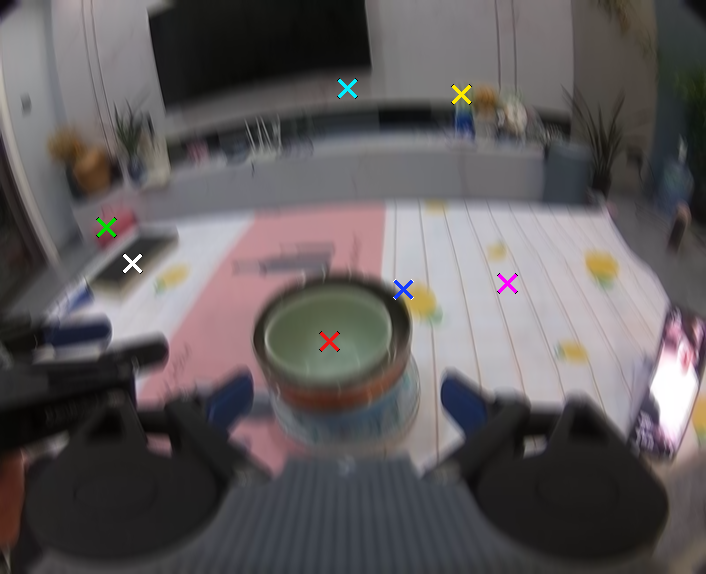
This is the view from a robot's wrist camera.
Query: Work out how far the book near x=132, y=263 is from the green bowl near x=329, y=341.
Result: 54.8 cm.
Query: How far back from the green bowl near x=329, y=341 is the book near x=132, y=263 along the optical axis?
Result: 30.8 cm.
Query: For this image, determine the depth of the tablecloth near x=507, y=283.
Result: 46.0 cm.
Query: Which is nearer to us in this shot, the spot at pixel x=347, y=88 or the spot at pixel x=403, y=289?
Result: The spot at pixel x=403, y=289.
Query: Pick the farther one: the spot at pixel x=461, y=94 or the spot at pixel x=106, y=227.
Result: The spot at pixel x=106, y=227.
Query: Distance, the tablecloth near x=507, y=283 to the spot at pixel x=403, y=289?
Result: 16.2 cm.
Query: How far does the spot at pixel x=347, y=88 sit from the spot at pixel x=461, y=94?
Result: 61.1 cm.
